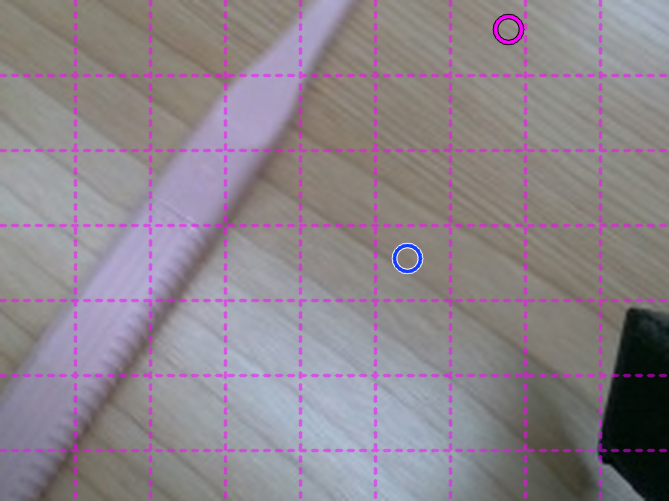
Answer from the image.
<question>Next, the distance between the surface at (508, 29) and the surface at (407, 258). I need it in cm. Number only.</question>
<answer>5</answer>
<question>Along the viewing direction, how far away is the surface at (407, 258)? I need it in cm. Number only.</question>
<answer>11</answer>
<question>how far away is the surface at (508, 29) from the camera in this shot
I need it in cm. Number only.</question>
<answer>14</answer>
